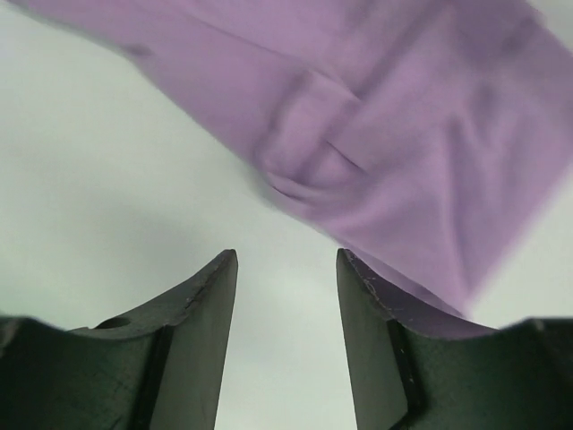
Distance from the fingertips to the lavender cloth near 405,124: 17 cm.
